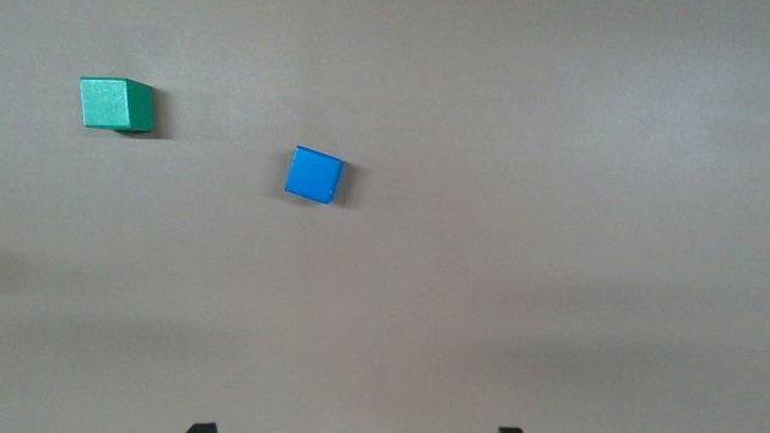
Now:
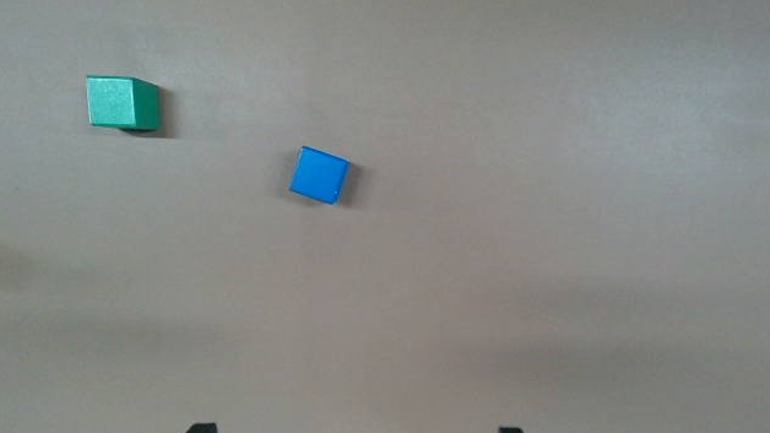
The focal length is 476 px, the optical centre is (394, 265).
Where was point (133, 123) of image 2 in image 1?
[127, 124]
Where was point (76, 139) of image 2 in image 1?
[71, 141]
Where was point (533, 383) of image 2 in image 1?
[531, 381]
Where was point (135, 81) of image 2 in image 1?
[129, 82]
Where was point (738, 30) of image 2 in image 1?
[733, 25]
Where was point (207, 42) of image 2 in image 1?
[201, 42]
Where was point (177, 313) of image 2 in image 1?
[173, 314]
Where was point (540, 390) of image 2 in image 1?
[538, 389]
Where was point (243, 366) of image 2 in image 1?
[240, 366]
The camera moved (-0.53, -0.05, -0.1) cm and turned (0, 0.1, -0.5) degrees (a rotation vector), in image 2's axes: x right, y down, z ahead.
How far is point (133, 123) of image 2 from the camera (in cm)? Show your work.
Same point in image 1: (127, 124)
Lens distortion: small
Corrected for the turn = (127, 124) rotated by (0, -0.1, 0.5) degrees = (127, 122)
Disparity in x = 127 - 133 = -6 px, too small to triangulate
Depth: about 50.5 cm
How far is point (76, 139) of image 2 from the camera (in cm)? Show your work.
Same point in image 1: (71, 141)
Lens distortion: small
Corrected for the turn = (71, 141) rotated by (0, -0.1, 0.5) degrees = (71, 138)
Disparity in x = 71 - 76 = -5 px, too small to triangulate
Depth: about 54.6 cm
